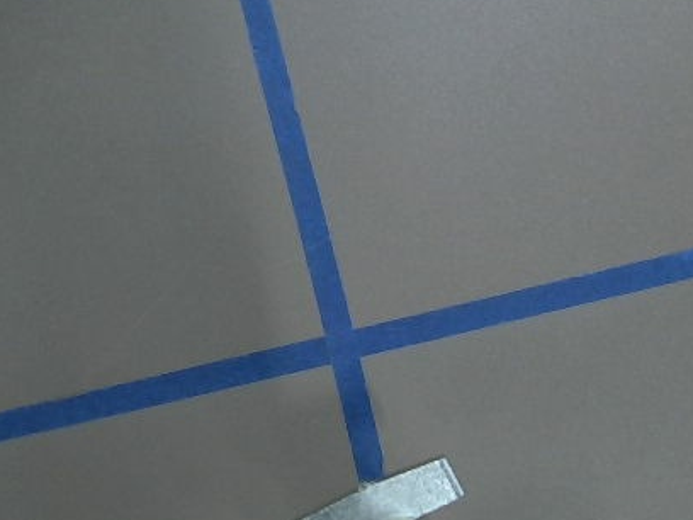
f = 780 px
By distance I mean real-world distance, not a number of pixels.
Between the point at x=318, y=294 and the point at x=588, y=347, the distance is 96 mm.
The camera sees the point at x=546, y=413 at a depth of 267 mm.
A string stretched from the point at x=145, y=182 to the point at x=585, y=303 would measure 158 mm.
